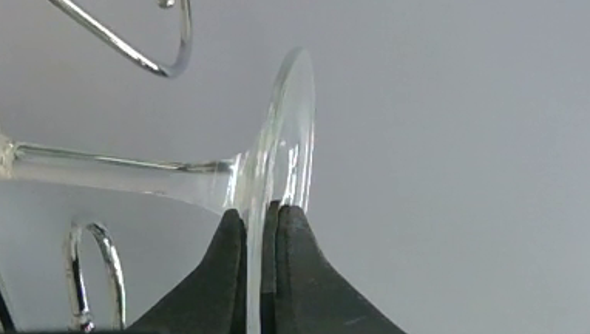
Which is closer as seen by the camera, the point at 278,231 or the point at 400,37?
the point at 278,231

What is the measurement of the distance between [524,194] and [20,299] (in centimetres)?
53.5

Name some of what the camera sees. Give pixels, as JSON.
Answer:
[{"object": "wine glass", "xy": [111, 172]}]

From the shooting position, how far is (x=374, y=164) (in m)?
0.574

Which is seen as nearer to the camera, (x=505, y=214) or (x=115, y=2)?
(x=115, y=2)

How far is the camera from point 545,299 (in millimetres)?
638

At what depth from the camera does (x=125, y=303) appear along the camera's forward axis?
71.7cm

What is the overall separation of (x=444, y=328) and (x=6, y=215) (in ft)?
1.481

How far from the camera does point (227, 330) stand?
3.20 inches

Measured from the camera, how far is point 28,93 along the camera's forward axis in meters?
0.574

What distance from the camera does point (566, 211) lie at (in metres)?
0.579

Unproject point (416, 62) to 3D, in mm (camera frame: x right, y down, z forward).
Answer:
(93, -81, 517)

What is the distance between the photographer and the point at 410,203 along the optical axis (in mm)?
593

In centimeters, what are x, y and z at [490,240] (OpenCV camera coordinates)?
(17.3, 6.5, 60.5)

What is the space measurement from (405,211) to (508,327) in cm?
17.2

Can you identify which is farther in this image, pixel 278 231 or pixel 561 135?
pixel 561 135

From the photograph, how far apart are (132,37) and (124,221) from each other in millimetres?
198

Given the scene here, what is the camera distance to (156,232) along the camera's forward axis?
0.657m
